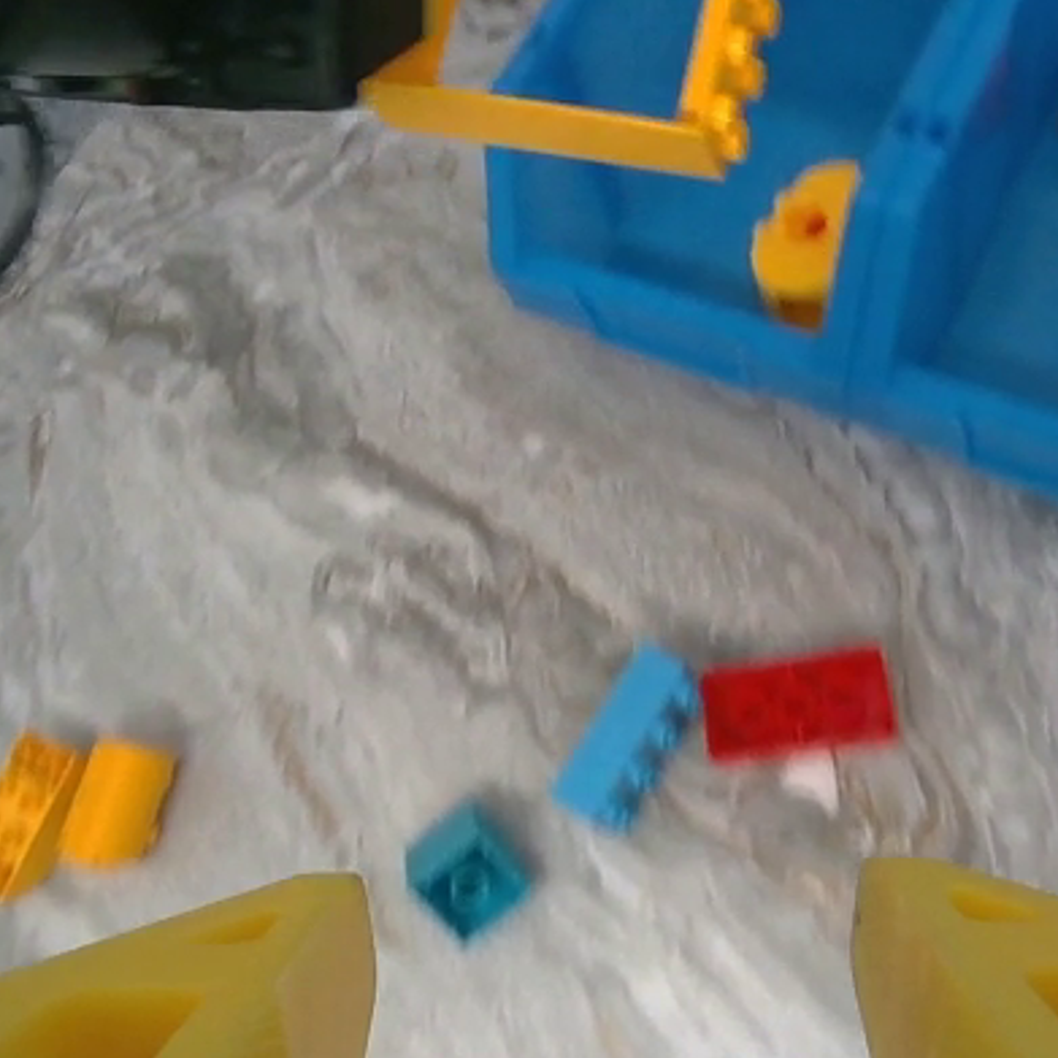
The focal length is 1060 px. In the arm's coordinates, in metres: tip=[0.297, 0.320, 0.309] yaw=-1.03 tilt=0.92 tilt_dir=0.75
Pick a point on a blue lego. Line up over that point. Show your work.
Blue lego: pixel (645, 713)
Spot straight below the gripper: (837, 986)
Offset right in the picture ~ -0.053 m
Offset up in the picture ~ 0.088 m
Picture right, in the arm's axes = (cos(yaw), sin(yaw)) = (cos(-1.03), sin(-1.03)) = (0.515, -0.857)
Picture up, in the arm's axes = (-sin(yaw), cos(yaw)) = (0.857, 0.515)
Move = offset right * picture right + offset up * picture up = -0.053 * (0.515, -0.857) + 0.088 * (0.857, 0.515) = (0.048, 0.091) m
Goal = tip + move = (0.297, 0.320) + (0.048, 0.091) = (0.345, 0.411) m
Length of the move = sqrt(0.048**2 + 0.091**2) = 0.103 m
Lined up to begin with (within 0.02 m)? 0.103 >= 0.02, so no
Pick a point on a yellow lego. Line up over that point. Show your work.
Yellow lego: pixel (9, 851)
Spot straight below the gripper: (837, 986)
Offset right in the picture ~ -0.321 m
Offset up in the picture ~ 0.055 m
Picture right, in the arm's axes = (cos(yaw), sin(yaw)) = (cos(-1.03), sin(-1.03)) = (0.515, -0.857)
Picture up, in the arm's axes = (-sin(yaw), cos(yaw)) = (0.857, 0.515)
Move = offset right * picture right + offset up * picture up = -0.321 * (0.515, -0.857) + 0.055 * (0.857, 0.515) = (-0.118, 0.303) m
Goal = tip + move = (0.297, 0.320) + (-0.118, 0.303) = (0.179, 0.623) m
Length of the move = sqrt((-0.118)**2 + 0.303**2) = 0.325 m
Lined up to begin with (within 0.02 m)? 0.325 >= 0.02, so no
